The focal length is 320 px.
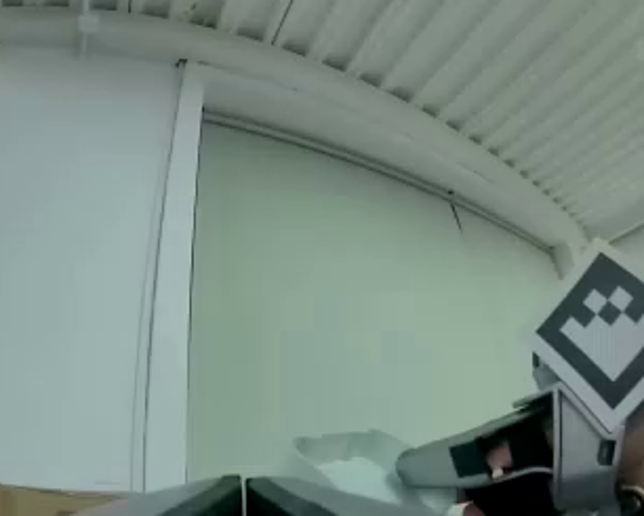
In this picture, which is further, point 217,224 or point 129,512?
point 217,224

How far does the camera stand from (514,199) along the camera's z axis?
2599 mm

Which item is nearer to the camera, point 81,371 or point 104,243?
point 81,371

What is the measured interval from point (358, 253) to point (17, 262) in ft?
4.496

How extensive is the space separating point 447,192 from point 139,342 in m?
2.281

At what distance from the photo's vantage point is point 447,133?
2267 mm

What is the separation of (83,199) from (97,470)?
31.03 inches

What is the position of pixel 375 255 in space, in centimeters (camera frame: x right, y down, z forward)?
(26.8, -1.3, 163.5)

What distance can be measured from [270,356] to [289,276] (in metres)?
0.356

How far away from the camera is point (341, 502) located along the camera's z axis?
75 mm

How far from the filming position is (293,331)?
3.840ft

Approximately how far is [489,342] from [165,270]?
6.038 ft

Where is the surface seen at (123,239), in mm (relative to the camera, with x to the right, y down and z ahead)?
(-569, -76, 815)

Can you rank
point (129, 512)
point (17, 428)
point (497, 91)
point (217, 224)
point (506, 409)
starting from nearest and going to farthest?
point (129, 512) → point (17, 428) → point (217, 224) → point (506, 409) → point (497, 91)

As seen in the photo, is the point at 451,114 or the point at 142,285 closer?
the point at 142,285

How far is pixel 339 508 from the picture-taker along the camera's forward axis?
71 millimetres

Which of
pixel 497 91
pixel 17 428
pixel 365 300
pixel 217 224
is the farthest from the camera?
pixel 497 91

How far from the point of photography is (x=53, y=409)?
1.638 ft

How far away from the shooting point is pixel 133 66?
1.258m

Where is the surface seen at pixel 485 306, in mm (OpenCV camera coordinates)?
(1046, 274, 1993)

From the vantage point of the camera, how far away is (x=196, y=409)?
83.0cm

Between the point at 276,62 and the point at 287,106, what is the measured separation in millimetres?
238

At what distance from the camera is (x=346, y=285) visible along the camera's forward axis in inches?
56.34
